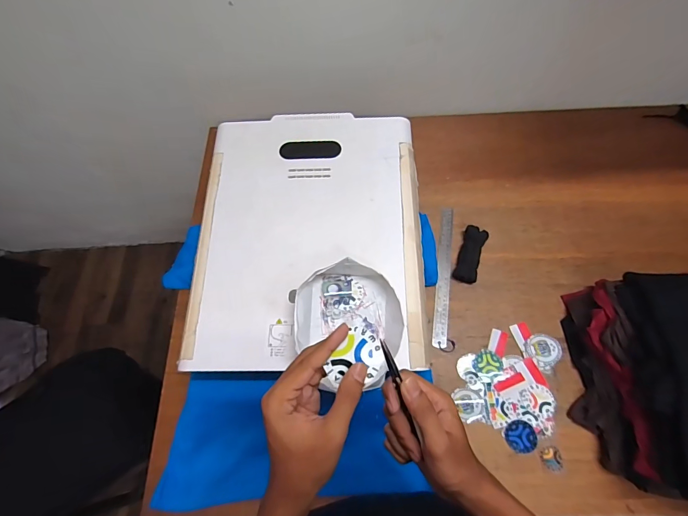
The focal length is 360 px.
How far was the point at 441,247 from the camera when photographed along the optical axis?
81.5cm

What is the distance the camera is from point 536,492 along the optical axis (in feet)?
2.039

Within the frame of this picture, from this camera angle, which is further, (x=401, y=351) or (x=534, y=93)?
(x=534, y=93)

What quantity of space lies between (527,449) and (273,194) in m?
0.660

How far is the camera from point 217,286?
0.625m

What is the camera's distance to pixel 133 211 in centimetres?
171.0

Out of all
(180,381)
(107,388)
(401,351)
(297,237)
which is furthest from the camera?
(107,388)

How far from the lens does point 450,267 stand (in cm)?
79.3

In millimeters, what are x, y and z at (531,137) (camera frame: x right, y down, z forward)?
(470, -303, 906)

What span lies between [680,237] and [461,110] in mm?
597

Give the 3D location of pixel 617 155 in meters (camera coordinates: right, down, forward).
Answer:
(0.682, -0.256, 0.900)

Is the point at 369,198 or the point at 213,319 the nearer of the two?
the point at 213,319

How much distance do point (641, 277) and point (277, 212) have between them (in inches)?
26.35

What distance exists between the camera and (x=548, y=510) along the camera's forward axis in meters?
0.606

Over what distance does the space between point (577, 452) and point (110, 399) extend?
1.147 m

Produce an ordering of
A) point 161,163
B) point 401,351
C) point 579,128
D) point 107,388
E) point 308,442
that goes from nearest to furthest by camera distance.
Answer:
point 308,442 → point 401,351 → point 579,128 → point 107,388 → point 161,163

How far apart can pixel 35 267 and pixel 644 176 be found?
238.8cm

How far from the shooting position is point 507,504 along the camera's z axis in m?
0.336

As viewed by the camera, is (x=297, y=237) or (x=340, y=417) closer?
(x=340, y=417)

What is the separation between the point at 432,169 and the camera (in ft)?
2.947

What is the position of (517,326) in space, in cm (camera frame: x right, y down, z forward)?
(35.3, 13.8, 73.5)

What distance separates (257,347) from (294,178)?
0.325 metres

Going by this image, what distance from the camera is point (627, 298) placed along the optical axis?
628 millimetres
